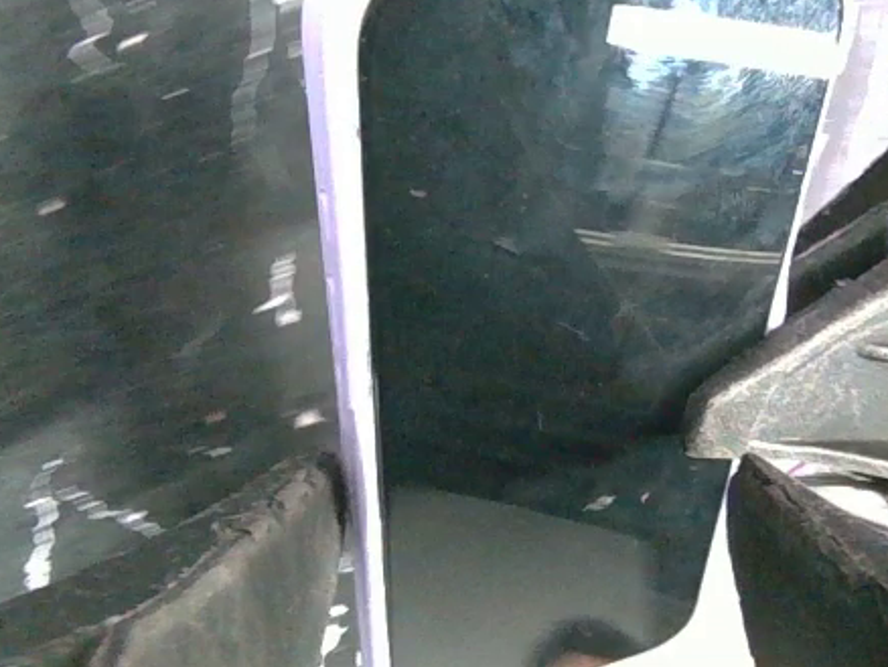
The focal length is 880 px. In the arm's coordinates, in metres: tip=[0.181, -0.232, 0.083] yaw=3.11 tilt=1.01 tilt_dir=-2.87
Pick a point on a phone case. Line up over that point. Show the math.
Phone case: at (335, 266)
Going straight down, the gripper lands at: (531, 459)
Offset right in the image ≈ -0.021 m
Offset up in the image ≈ 0.042 m
Image right, in the arm's axes = (cos(yaw), sin(yaw)) = (cos(3.11), sin(3.11)) = (-1.000, 0.032)
Image up, in the arm's axes = (-sin(yaw), cos(yaw)) = (-0.032, -1.000)
Move = offset right × image right + offset up × image up = -0.021 × (-1.000, 0.032) + 0.042 × (-0.032, -1.000) = (0.020, -0.043) m
Goal = tip + move = (0.181, -0.232) + (0.020, -0.043) = (0.201, -0.275) m
Length of the move = √(0.020² + (-0.043)²) = 0.047 m
Lined up already (within 0.02 m)? 0.047 ≥ 0.02, so no
